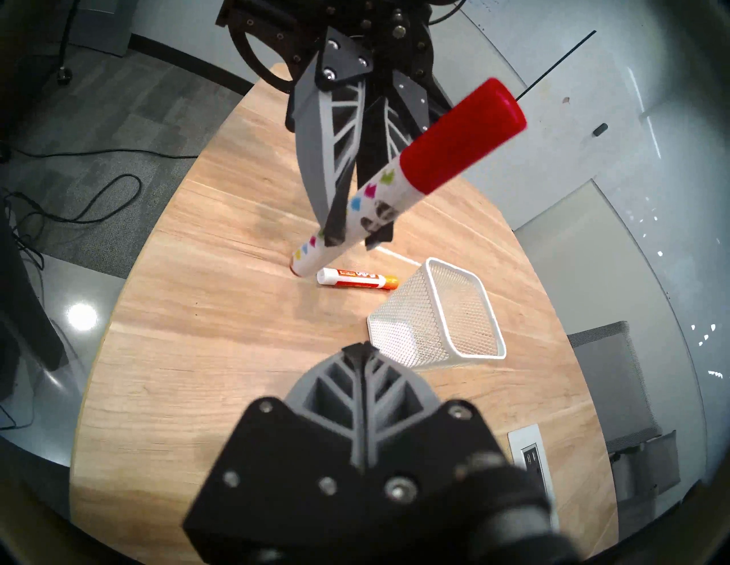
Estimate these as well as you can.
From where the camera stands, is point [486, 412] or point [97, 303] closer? Point [486, 412]
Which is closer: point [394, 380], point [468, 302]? Point [394, 380]
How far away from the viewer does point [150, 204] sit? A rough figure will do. 0.98 m
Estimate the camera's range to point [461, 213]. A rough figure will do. 0.73 m
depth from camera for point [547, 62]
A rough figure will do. 1.60 m
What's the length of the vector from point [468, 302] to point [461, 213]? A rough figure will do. 0.50 m
